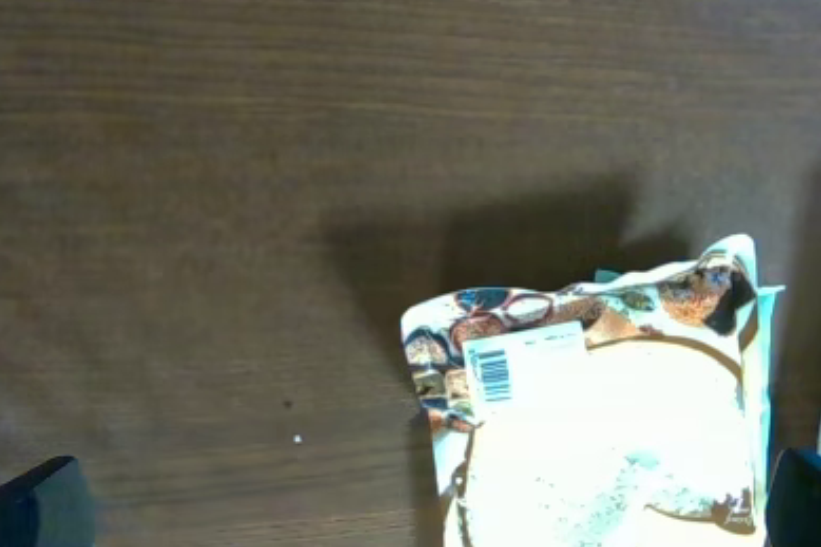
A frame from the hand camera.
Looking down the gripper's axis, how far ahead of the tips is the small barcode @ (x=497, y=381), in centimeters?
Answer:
About 15.7 cm along the axis.
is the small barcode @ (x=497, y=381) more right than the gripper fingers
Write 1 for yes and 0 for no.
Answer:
1
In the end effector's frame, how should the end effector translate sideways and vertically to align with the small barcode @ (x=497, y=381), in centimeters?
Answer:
The gripper should go 2.7 cm to the right and 9.8 cm down.
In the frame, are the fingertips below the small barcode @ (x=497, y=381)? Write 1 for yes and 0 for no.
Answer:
1.
